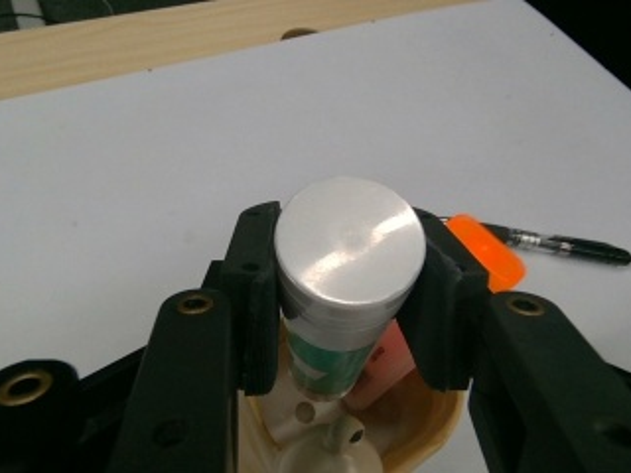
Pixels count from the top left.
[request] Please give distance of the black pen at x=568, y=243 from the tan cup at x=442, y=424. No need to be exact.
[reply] 19cm
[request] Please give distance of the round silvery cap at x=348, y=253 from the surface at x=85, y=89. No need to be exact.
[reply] 28cm
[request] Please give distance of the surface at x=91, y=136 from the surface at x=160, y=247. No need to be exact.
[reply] 9cm
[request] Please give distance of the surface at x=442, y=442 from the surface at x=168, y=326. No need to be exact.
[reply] 11cm
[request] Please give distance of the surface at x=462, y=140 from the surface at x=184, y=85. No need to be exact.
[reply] 21cm
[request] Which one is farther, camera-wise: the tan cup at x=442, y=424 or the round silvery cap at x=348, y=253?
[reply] the tan cup
